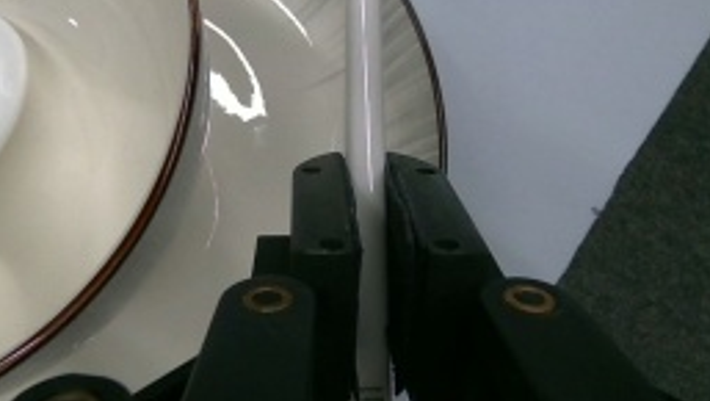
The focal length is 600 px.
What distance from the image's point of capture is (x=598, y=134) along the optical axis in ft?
0.61

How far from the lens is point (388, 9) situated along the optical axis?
0.491ft

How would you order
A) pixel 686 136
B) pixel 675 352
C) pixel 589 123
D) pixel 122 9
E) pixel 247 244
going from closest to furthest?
pixel 122 9 < pixel 247 244 < pixel 589 123 < pixel 675 352 < pixel 686 136

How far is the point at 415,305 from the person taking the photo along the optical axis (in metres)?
0.08

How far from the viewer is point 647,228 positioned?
0.87 metres

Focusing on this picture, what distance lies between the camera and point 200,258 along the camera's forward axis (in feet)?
0.51

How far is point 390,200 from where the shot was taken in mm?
97

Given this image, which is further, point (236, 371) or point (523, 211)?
point (523, 211)

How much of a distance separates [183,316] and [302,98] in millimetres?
66

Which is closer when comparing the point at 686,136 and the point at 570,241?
the point at 570,241

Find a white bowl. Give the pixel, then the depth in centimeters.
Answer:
[73, 4], 13.2 centimeters

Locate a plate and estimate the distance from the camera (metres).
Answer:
(280, 31), 0.166 metres

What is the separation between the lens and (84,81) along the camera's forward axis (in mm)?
142

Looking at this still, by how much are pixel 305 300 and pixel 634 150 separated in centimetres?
14.8

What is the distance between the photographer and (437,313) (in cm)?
7.9

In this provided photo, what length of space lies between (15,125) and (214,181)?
5.1 centimetres

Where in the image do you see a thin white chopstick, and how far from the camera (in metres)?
(363, 4), 0.125 metres

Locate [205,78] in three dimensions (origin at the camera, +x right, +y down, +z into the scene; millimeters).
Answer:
(-39, -32, 153)

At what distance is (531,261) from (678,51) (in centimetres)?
8.8

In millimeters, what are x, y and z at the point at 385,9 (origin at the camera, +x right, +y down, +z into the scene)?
(7, -48, 150)
